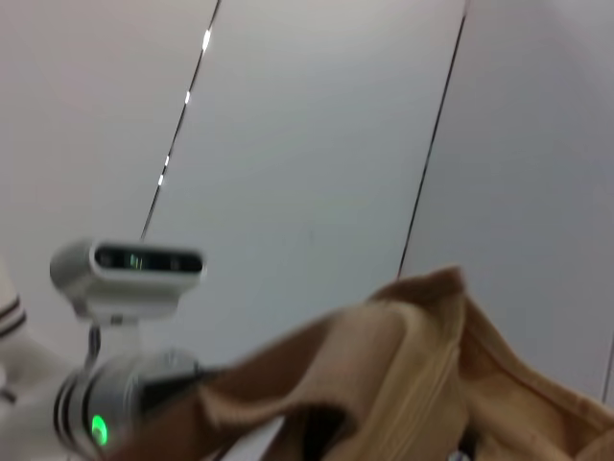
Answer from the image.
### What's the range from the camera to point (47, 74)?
31in

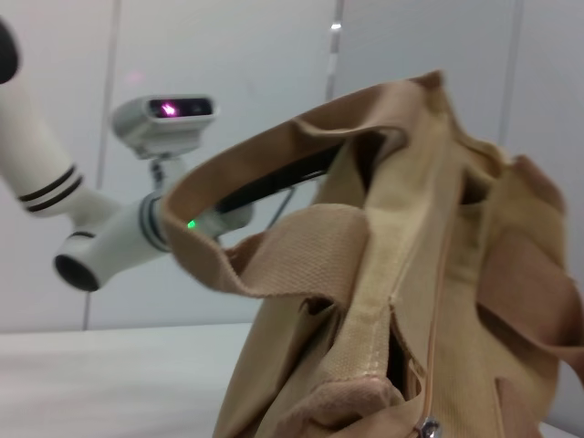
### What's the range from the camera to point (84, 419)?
24in

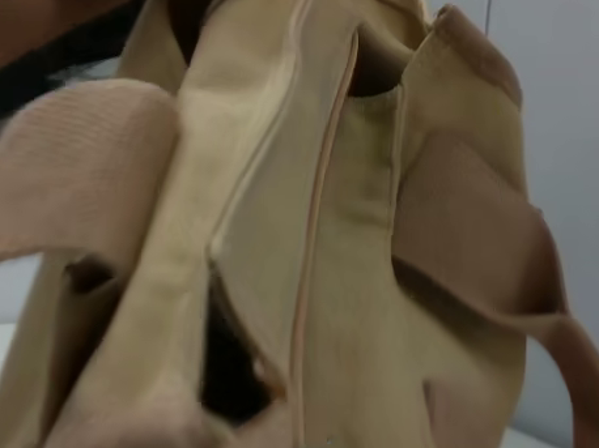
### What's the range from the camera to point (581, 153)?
26in

